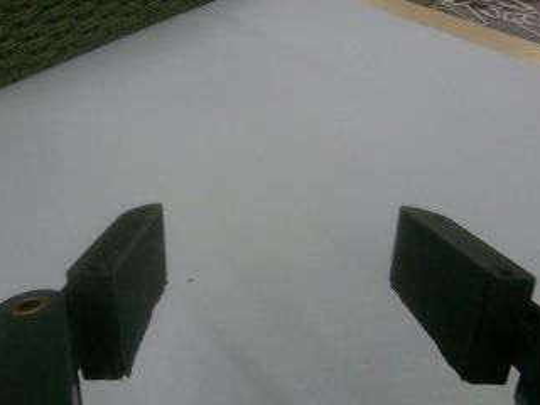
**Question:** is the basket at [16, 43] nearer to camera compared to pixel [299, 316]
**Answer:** no

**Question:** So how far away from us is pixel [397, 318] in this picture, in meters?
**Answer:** approx. 0.193 meters

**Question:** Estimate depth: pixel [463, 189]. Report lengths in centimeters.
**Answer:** approx. 25.1 centimeters

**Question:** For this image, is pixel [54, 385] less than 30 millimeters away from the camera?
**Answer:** no

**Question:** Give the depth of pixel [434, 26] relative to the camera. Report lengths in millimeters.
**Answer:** approx. 429 millimeters

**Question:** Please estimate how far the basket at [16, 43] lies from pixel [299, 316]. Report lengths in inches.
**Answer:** approx. 12.7 inches

